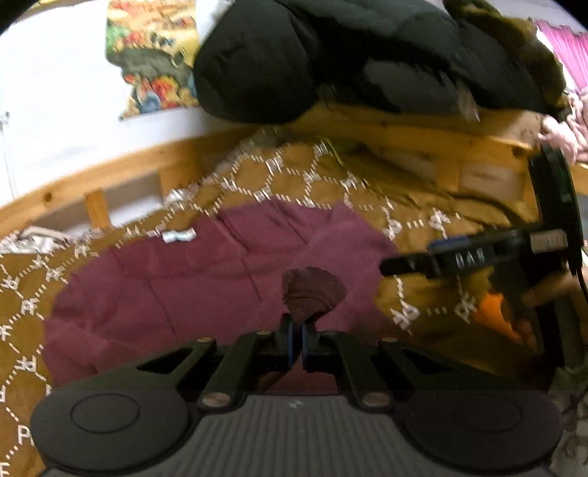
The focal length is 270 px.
Input: Which has the larger distance to the camera, the point at (441, 341) or the point at (178, 52)? Reply in plain English.
Output: The point at (178, 52) is the more distant one.
Input: is the point at (422, 51) closer than 70 cm to the camera
Output: Yes
Input: What's the difference between how far the point at (398, 136) is and how far the point at (382, 393) is from the camera? In cm, please. Reply in plain English.
Output: About 45.7 cm further away.
Input: Checking: how far is the point at (258, 173) from my camera right now? In cm, please. Reply in plain English.
Output: The depth is 49.2 cm.
Input: How far into the scene is the point at (289, 146), counting from the camera? In cm, please. Reply in plain English.
Output: Roughly 51.9 cm.
